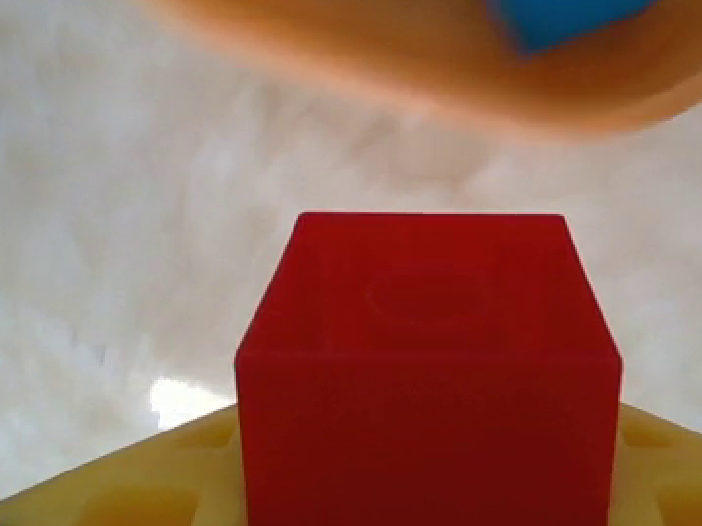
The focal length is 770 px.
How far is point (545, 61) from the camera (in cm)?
20.5
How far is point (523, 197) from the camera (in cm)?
22.9
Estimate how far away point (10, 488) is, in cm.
25.7
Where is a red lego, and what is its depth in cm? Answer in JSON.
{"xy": [429, 365], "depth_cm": 5.6}
